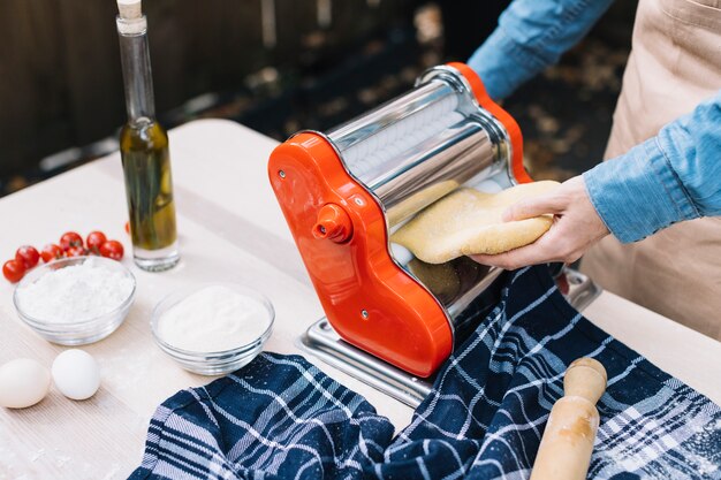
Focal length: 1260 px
Q: Estimate how far from the lens the white egg at (76, 374) is.
A: 4 feet.
Q: Tell me how far into the scene the bowl of white flour at (213, 327) sits, measured from the camera.
A: 4 feet.
Q: What distance is the glass bowl at (213, 357) from the camera at?
A: 4 feet.
Q: What depth does the camera see the pale yellow dough at?
A: 4 feet.
